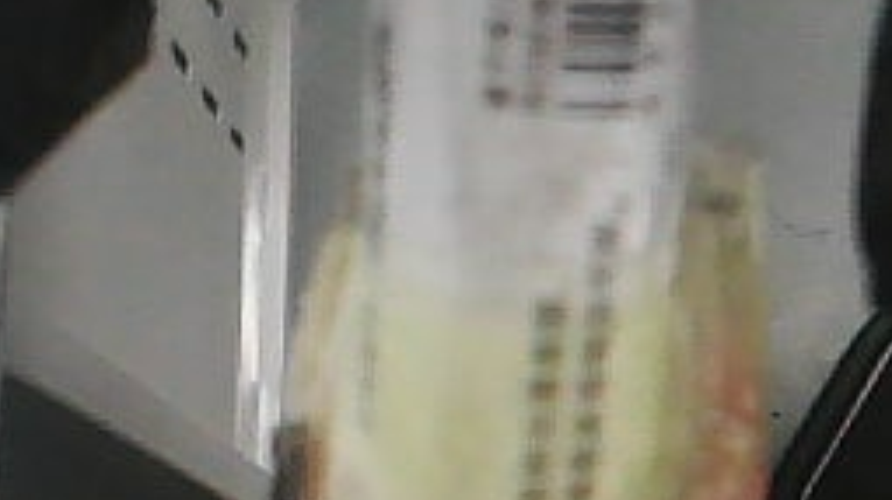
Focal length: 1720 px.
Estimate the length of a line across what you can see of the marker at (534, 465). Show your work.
True size ≈ 2.8 cm
Edge pixels: (285, 465), (764, 465)
Apparent size = 764 − 285 = 479 px
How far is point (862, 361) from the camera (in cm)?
104.4
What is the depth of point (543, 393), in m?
0.08
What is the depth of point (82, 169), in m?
0.48
